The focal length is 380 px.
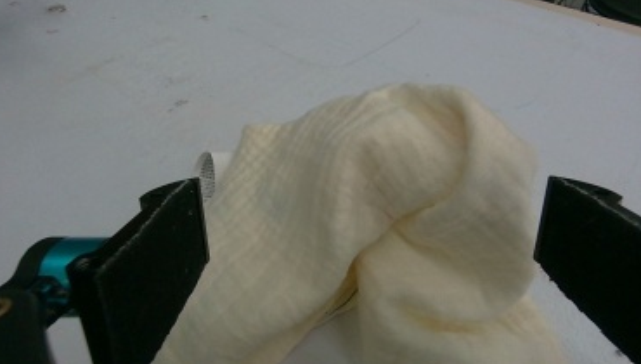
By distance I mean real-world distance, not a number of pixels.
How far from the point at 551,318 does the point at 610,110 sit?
7.06 inches

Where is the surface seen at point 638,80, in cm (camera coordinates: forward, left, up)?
(27.7, -24.2, 7.7)

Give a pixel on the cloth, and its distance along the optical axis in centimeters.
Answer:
[380, 240], 13.4 centimeters

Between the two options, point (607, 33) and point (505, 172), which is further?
point (607, 33)

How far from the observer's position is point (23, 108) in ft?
0.884

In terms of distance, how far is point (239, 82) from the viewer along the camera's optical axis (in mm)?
286

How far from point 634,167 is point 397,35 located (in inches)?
8.17

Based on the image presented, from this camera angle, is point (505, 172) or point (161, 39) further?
point (161, 39)

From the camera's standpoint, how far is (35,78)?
11.69 inches

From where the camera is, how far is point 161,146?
237 millimetres

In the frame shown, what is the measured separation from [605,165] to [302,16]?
0.284 metres

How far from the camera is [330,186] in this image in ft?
0.415

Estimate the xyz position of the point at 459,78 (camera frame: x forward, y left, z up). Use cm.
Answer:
(28.4, -10.7, 7.9)

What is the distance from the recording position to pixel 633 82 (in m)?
0.276

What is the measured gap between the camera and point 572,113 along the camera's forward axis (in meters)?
0.252

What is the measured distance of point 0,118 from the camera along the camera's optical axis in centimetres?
26.2

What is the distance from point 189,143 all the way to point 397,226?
0.157 m

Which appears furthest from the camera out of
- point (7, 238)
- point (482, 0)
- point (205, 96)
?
point (482, 0)
